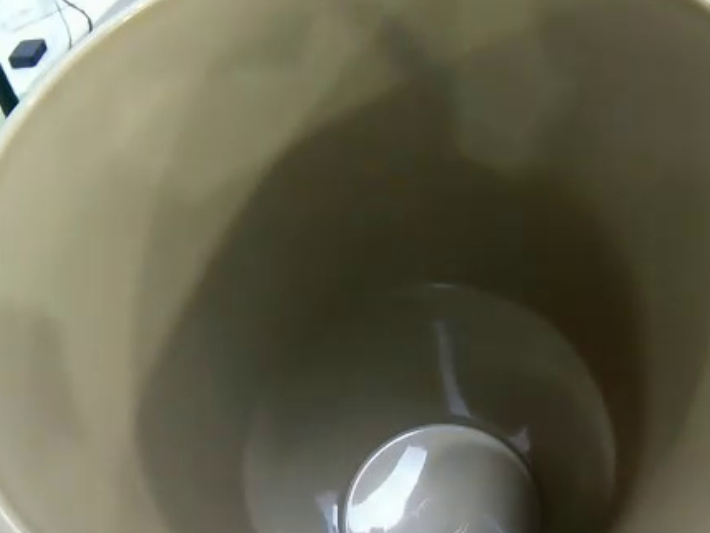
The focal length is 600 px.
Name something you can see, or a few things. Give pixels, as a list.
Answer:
- tall tan-brown cup (417, 366)

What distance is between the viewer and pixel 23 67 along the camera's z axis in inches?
34.39

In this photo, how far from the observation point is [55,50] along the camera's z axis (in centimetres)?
90.5

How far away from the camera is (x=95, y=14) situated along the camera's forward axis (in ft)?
3.202

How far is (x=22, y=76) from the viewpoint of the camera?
0.860m
